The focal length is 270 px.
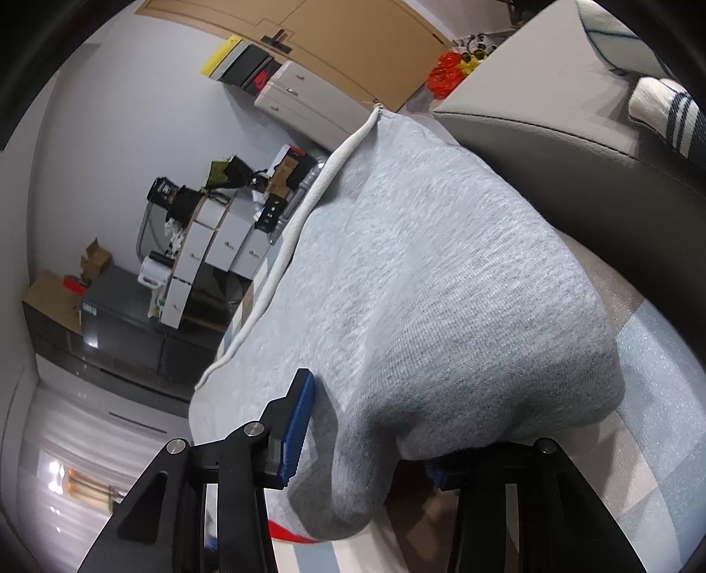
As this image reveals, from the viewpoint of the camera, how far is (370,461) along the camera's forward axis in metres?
0.078

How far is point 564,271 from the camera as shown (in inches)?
2.37

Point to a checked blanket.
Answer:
(662, 353)

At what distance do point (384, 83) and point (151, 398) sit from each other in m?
3.017

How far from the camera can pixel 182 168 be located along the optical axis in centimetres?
120.6

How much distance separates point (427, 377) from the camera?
0.232ft

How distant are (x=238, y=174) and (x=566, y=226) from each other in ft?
4.697

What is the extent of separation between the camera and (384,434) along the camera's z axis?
0.077m

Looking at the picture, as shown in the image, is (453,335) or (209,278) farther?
(209,278)

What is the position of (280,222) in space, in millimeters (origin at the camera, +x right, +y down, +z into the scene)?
(-327, -334, 1037)

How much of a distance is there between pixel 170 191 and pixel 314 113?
79.1 centimetres

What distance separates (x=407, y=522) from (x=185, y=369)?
6.754ft

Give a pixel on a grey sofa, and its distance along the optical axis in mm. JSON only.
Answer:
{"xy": [552, 146], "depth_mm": 75}

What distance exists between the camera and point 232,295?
1.532 meters

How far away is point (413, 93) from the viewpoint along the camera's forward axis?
4.110ft

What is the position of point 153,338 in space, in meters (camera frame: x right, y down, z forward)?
(-1.374, 0.228, 1.394)

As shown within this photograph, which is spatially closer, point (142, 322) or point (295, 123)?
point (295, 123)

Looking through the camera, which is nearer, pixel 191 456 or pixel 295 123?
pixel 191 456

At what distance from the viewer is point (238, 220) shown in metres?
1.177
